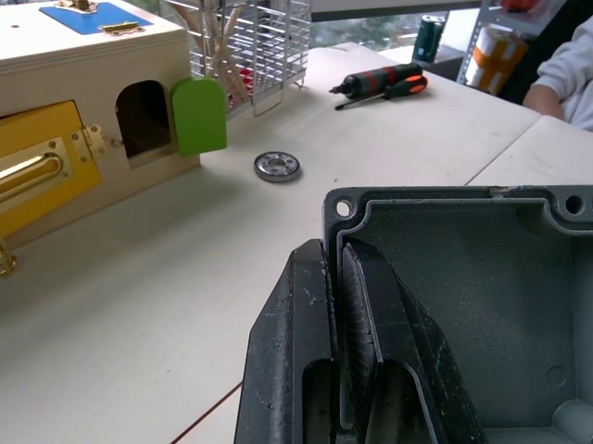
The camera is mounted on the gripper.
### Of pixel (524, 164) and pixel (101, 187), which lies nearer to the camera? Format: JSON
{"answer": "pixel (101, 187)"}

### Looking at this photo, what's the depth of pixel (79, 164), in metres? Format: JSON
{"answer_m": 0.275}

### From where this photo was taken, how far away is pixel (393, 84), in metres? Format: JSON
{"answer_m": 0.532}

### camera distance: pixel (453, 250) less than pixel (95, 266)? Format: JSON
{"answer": true}

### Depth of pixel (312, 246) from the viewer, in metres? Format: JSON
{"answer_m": 0.093}

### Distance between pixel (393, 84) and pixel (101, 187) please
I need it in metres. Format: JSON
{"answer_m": 0.418}

